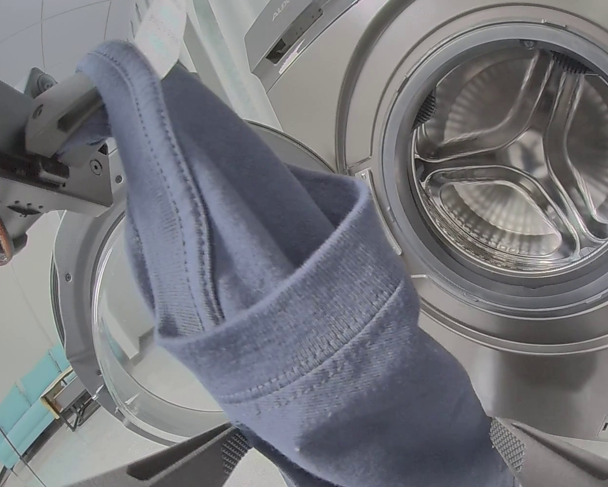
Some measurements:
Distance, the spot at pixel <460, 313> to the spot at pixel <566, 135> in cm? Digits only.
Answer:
39
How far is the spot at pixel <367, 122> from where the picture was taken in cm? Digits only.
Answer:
31
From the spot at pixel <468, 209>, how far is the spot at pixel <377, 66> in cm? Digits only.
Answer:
40
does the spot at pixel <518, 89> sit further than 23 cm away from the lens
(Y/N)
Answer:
Y
